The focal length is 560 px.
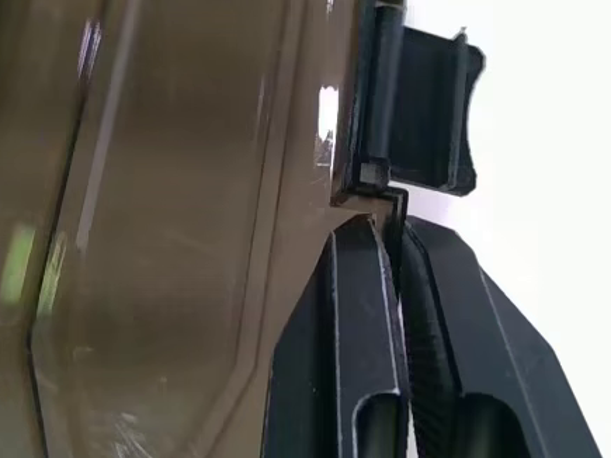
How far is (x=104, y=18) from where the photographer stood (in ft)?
0.386

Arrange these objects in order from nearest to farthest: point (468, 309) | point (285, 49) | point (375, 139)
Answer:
point (468, 309) < point (375, 139) < point (285, 49)

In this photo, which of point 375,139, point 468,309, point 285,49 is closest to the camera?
point 468,309

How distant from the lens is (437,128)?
10.1cm

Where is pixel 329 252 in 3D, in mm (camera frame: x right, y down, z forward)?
(4, 4, 88)

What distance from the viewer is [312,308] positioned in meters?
0.075

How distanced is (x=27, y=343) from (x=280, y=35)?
84mm

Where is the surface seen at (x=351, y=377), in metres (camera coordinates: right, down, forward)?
(0.005, 0.016, 0.062)

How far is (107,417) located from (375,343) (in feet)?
0.190

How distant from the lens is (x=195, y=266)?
11.1 centimetres

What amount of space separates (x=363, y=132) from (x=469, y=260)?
31 millimetres

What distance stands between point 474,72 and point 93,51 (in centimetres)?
7.9

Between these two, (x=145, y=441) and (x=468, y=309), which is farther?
(x=145, y=441)

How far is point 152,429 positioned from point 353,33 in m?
0.082

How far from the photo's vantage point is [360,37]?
0.339 feet

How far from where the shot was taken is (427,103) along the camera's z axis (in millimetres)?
102

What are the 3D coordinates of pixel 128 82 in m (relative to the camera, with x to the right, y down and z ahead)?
(-0.037, -0.031, 0.117)

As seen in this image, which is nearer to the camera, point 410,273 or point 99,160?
point 410,273

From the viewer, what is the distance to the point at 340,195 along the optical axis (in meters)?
0.101

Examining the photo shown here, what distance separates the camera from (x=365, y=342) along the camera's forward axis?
66mm

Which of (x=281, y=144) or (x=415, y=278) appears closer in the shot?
(x=415, y=278)

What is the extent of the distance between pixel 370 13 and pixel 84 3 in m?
0.061

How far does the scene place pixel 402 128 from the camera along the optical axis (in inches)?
3.96
